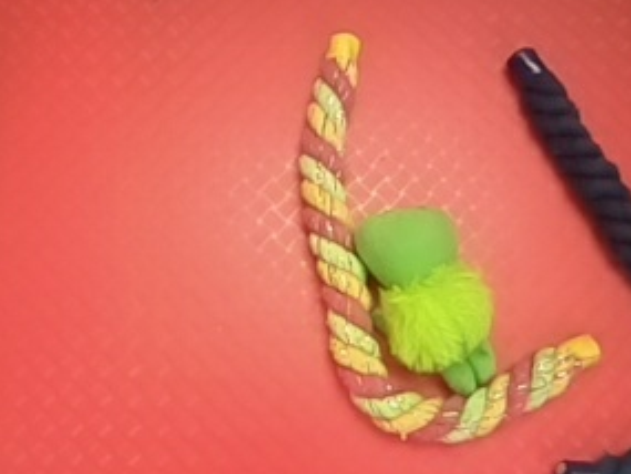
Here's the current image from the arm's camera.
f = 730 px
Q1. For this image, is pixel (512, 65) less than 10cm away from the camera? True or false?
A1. False.

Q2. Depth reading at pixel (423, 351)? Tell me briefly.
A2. Somewhere near 27.0cm.

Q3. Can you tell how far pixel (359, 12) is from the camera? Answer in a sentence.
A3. It's about 32.0cm away.

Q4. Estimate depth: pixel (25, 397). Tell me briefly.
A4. 28.5cm from the camera.

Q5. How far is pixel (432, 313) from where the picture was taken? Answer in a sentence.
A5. It's 26.9cm away.

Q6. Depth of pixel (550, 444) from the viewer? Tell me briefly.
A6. Close to 28.6cm.

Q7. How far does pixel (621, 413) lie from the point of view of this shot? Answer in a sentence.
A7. The camera is 28.9cm from pixel (621, 413).

